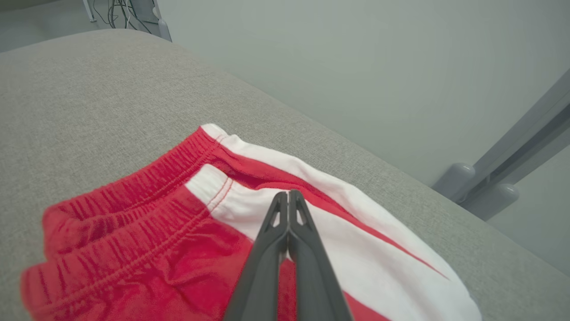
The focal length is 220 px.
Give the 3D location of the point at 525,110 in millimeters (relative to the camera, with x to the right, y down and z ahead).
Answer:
(337, -68, 290)

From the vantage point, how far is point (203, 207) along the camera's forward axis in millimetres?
119

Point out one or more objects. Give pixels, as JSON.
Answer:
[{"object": "garment", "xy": [147, 240]}]

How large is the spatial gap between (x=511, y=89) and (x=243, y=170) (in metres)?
0.386

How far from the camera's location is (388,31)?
353mm

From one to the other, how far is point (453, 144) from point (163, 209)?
441 mm

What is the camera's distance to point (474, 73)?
308 millimetres

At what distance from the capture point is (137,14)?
1169 mm

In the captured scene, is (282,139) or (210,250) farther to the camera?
(282,139)

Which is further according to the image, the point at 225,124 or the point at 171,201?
the point at 225,124

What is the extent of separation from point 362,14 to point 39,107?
456 millimetres

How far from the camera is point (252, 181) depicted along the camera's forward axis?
0.137m

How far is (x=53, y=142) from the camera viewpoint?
182 mm

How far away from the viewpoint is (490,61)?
28.9 centimetres

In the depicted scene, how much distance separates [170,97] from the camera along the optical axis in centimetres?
26.0

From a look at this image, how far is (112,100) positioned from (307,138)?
220mm

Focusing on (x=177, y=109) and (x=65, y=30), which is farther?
(x=65, y=30)

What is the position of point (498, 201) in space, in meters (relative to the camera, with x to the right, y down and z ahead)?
(0.374, 0.073, 0.368)
